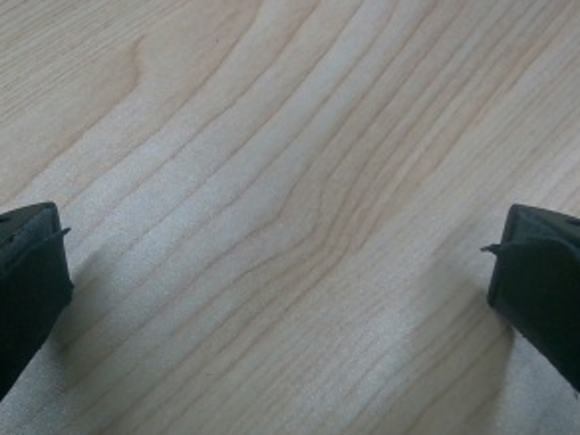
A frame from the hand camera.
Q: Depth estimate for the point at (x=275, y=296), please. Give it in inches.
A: The range from the camera to the point at (x=275, y=296) is 3.7 inches.
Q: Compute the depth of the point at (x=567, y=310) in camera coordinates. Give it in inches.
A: From the viewpoint of this photo, the point at (x=567, y=310) is 2.9 inches away.
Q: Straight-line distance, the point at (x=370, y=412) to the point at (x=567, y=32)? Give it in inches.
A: Taking depth into account, the point at (x=370, y=412) and the point at (x=567, y=32) are 4.8 inches apart.
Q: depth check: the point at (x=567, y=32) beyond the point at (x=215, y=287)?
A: yep
